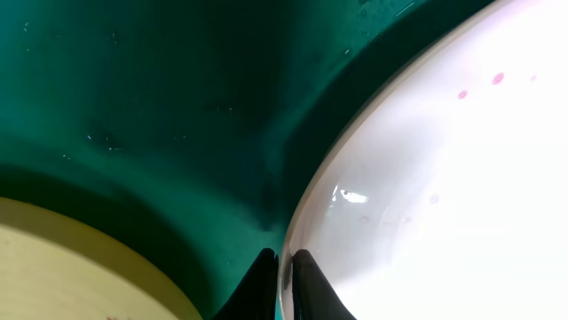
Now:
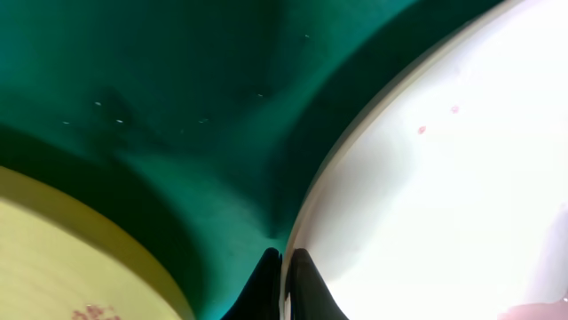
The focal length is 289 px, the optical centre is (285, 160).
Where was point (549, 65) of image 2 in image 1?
[509, 40]
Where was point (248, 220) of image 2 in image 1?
[240, 226]
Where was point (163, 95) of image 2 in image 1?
[143, 119]
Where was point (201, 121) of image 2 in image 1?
[180, 138]
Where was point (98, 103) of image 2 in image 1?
[88, 136]
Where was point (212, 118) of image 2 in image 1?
[190, 135]
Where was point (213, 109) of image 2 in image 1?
[189, 127]
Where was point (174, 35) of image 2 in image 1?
[143, 65]
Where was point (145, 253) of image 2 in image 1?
[149, 266]
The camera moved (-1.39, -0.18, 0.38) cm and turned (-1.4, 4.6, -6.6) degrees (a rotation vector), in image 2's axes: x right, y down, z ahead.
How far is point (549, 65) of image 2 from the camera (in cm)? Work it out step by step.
In image 1: (509, 40)
Lens distortion: small
Without the rotation = (509, 40) rotated by (1.4, -4.6, 6.6) degrees = (488, 63)
Disparity in x = 488 - 549 = -61 px
Pixels from centre = 488 - 285 = 203 px
Depth = (focal length · move right - pixels from centre · move ahead) / disparity = (289 · (-1.39) - 203 · 0.38) / (-61) = (-401.71 - 77.14) / (-61) = -478.85 / (-61) = 7.9 cm
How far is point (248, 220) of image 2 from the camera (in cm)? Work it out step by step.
In image 1: (240, 226)
Lens distortion: small
Without the rotation = (240, 226) rotated by (1.4, -4.6, 6.6) degrees = (209, 213)
Disparity in x = 209 - 248 = -39 px
Pixels from centre = 209 - 285 = -76 px
Depth = (focal length · move right - pixels from centre · move ahead) / disparity = (289 · (-1.39) - (-76) · 0.38) / (-39) = (-401.71 - (-28.88)) / (-39) = -372.83 / (-39) = 9.6 cm
